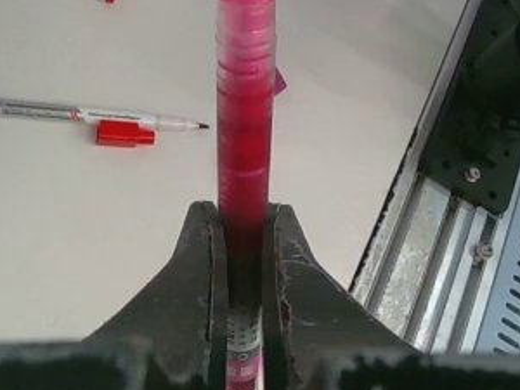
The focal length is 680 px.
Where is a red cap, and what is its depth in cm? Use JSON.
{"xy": [115, 134], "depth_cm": 40.0}
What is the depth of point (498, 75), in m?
0.475
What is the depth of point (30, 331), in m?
0.349
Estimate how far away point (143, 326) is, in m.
0.083
